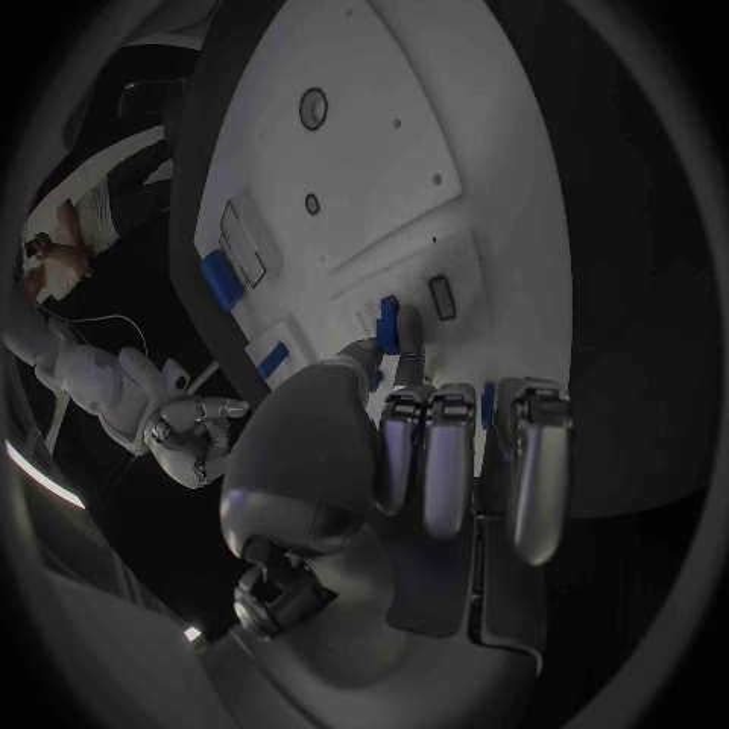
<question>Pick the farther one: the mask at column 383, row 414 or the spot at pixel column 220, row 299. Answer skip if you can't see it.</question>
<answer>skip</answer>
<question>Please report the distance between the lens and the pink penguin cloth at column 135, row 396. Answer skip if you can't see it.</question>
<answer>skip</answer>
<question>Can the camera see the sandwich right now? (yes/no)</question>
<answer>No</answer>
